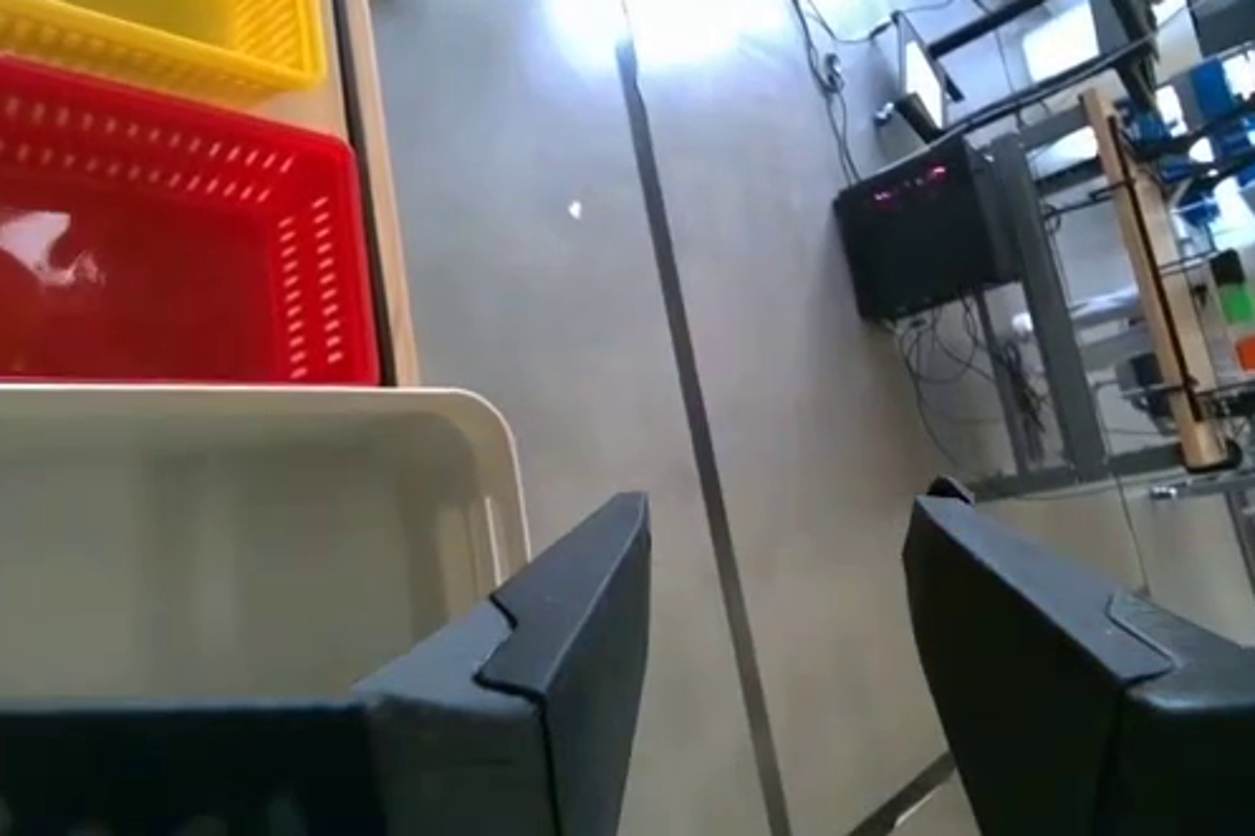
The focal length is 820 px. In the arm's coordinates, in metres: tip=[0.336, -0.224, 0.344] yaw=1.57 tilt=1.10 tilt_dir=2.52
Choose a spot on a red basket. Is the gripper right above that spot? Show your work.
Red basket: pixel (127, 246)
Spot straight below the gripper: (85, 681)
Offset right in the image ≈ -0.031 m (measured parallel to the ground, though from here the point appears right of the landing spot)
Offset up in the image ≈ 0.182 m
Image right, in the arm's axes = (cos(yaw), sin(yaw)) = (cos(1.57), sin(1.57)) = (0.001, 1.000)
Image up, in the arm's axes = (-sin(yaw), cos(yaw)) = (-1.000, 0.001)
Move = offset right · image right + offset up · image up = -0.031 · (0.001, 1.000) + 0.182 · (-1.000, 0.001) = (-0.182, -0.031) m
New position = tip + move = (0.336, -0.224) + (-0.182, -0.031) = (0.154, -0.255) m
Distance to move = √((-0.182)² + (-0.031)²) = 0.185 m
Lined up (within 0.02 m)? 0.185 ≥ 0.02, so no
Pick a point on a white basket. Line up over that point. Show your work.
White basket: pixel (162, 541)
Spot straight below the gripper: (85, 681)
Offset right in the image ≈ 0.011 m
Offset up in the image ≈ 0.053 m
Image right, in the arm's axes = (cos(yaw), sin(yaw)) = (cos(1.57), sin(1.57)) = (0.001, 1.000)
Image up, in the arm's axes = (-sin(yaw), cos(yaw)) = (-1.000, 0.001)
Move = offset right · image right + offset up · image up = 0.011 · (0.001, 1.000) + 0.053 · (-1.000, 0.001) = (-0.053, 0.011) m
New position = tip + move = (0.336, -0.224) + (-0.053, 0.011) = (0.283, -0.213) m
Distance to move = √((-0.053)² + 0.011²) = 0.054 m
Lined up to begin with (within 0.02 m)? 0.054 ≥ 0.02, so no
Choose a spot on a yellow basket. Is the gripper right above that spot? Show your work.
Yellow basket: pixel (162, 6)
Spot straight below the gripper: (85, 681)
Offset right in the image ≈ -0.054 m (measured parallel to the ground, though from here the point appears right of the landing spot)
Offset up in the image ≈ 0.303 m
Image right, in the arm's axes = (cos(yaw), sin(yaw)) = (cos(1.57), sin(1.57)) = (0.001, 1.000)
Image up, in the arm's axes = (-sin(yaw), cos(yaw)) = (-1.000, 0.001)
Move = offset right · image right + offset up · image up = -0.054 · (0.001, 1.000) + 0.303 · (-1.000, 0.001) = (-0.303, -0.054) m
New position = tip + move = (0.336, -0.224) + (-0.303, -0.054) = (0.033, -0.278) m
Distance to move = √((-0.303)² + (-0.054)²) = 0.308 m
Lined up (within 0.02 m)? 0.308 ≥ 0.02, so no
